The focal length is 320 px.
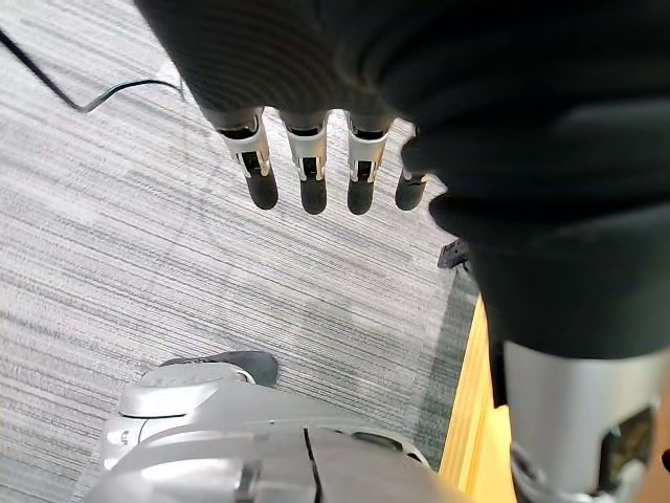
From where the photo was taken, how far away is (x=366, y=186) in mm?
174

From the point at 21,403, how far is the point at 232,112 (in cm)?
60.0

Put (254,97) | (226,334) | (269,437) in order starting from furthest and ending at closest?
1. (226,334)
2. (269,437)
3. (254,97)

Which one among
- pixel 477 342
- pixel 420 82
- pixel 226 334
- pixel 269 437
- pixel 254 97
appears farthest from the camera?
pixel 226 334

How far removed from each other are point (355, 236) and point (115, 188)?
0.439 metres

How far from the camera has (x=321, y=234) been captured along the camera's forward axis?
2.062 feet

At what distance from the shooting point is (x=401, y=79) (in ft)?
0.179

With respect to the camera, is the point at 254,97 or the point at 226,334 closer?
the point at 254,97

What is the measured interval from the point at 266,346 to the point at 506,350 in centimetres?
53.1

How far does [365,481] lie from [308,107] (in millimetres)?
105

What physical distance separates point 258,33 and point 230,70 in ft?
0.052

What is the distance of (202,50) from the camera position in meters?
0.070

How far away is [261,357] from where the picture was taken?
540 millimetres

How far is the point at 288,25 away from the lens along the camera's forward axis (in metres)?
0.061

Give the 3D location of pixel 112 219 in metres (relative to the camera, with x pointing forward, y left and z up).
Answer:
(0.536, 0.395, 0.072)

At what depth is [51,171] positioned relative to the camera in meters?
0.529

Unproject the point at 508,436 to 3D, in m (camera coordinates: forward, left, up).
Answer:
(0.414, -0.214, -0.228)

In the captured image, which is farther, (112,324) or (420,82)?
(112,324)

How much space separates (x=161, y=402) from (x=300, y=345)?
0.345 meters

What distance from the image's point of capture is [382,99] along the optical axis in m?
0.073

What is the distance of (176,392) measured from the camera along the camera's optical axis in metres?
0.238

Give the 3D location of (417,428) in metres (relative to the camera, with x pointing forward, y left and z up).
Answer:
(0.575, -0.132, -0.302)

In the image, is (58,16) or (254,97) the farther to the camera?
(58,16)
